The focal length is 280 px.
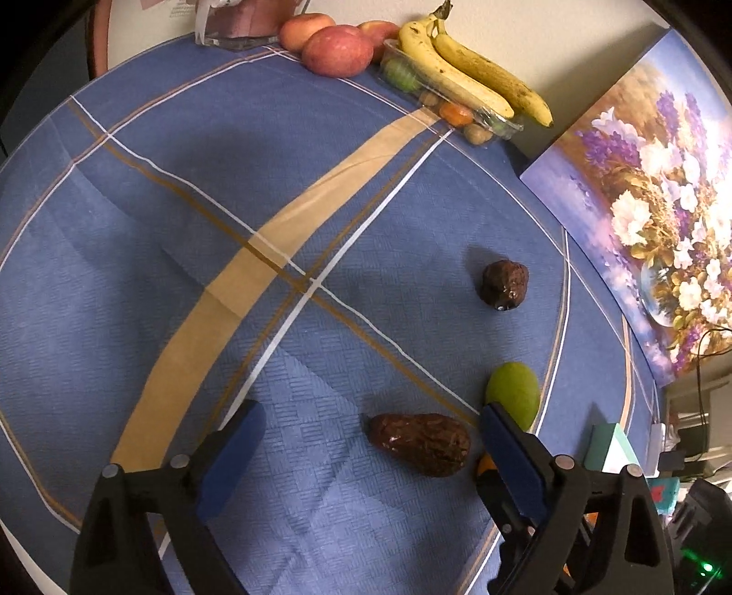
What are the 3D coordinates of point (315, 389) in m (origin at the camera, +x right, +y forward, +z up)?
(-0.026, 0.132, -0.033)

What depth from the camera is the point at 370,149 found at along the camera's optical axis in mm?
191

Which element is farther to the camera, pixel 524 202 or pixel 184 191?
pixel 524 202

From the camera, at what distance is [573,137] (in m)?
0.206

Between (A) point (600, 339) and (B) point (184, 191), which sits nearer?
(B) point (184, 191)

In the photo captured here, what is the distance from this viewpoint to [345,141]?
0.185 m

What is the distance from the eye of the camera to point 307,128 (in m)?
0.176

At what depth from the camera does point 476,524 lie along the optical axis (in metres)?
0.142

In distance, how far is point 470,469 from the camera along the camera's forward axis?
0.151m

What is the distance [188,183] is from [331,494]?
0.194 meters

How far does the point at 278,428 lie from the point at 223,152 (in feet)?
0.574

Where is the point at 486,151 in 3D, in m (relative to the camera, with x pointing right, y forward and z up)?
(0.136, 0.266, 0.200)

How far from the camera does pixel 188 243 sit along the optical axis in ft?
0.408

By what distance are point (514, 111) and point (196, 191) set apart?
329 mm

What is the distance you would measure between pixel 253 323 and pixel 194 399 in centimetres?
4.7

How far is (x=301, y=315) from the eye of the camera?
5.47 inches
